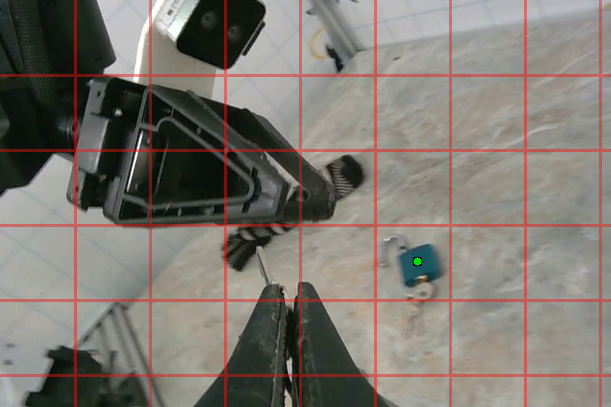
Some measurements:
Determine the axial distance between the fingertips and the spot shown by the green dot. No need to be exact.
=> It's 0.25 m.
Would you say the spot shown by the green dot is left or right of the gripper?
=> Looks like right.
